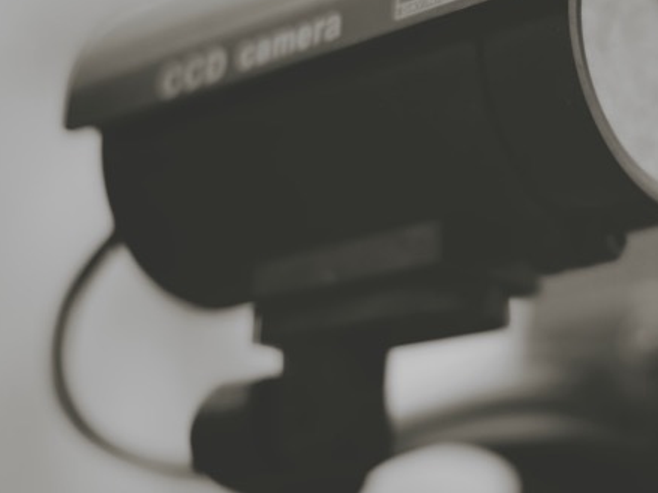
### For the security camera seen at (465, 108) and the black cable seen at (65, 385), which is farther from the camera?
The black cable

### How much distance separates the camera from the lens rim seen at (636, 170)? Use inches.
Approx. 19 inches

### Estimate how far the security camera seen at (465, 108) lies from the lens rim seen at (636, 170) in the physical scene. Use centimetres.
Approx. 3 centimetres

